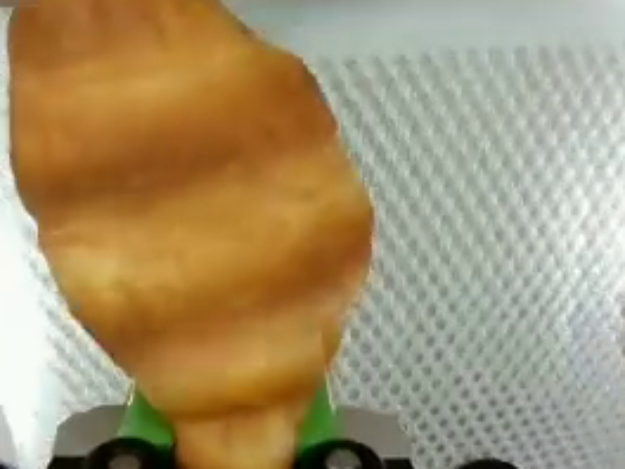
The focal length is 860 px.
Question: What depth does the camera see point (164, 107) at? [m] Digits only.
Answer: 0.104

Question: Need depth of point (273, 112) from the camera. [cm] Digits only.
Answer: 10.9

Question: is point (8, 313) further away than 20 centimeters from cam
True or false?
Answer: true

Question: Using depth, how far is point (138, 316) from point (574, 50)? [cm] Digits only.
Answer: 21.4

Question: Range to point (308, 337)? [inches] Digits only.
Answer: 4.4

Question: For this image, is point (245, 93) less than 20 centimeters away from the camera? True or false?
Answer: true

